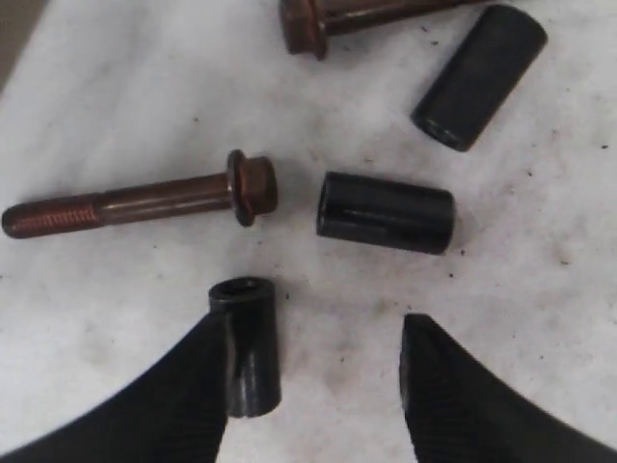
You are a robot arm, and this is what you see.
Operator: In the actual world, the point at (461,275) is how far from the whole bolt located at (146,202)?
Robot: Roughly 9.1 centimeters
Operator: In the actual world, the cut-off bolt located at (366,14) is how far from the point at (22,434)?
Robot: Roughly 16.0 centimeters
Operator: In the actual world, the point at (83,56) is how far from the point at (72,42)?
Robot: Roughly 0.4 centimeters
